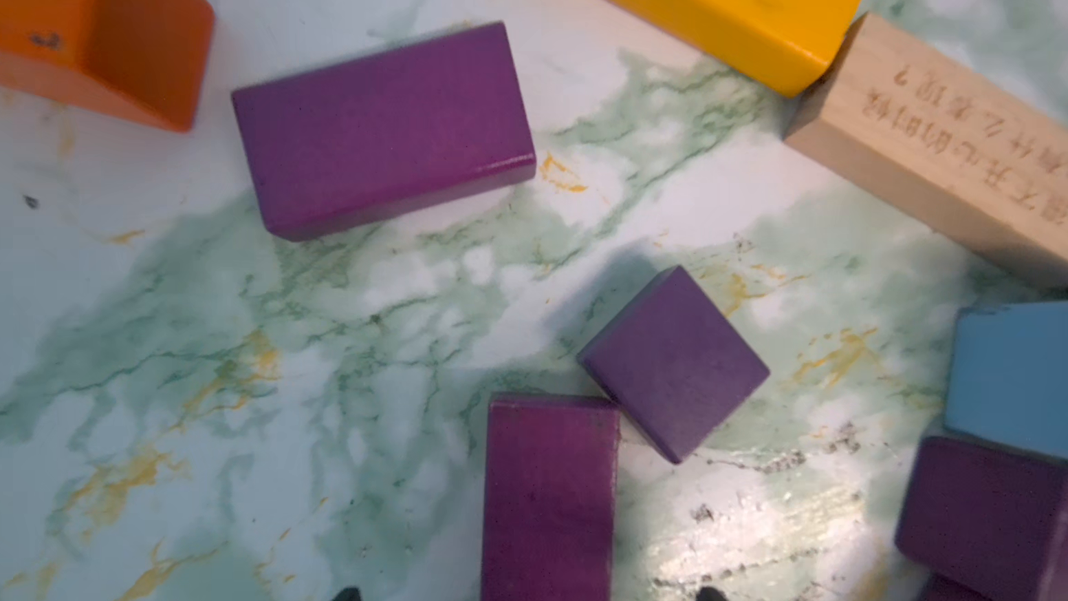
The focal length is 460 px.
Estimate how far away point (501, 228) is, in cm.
11.4
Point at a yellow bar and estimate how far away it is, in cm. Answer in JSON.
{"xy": [729, 6], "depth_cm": 10.1}
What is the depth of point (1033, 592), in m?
0.097
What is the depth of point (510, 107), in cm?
9.9
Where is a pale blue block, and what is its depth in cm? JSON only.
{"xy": [1052, 385], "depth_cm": 9.6}
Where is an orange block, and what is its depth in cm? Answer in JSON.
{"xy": [51, 27], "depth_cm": 8.0}
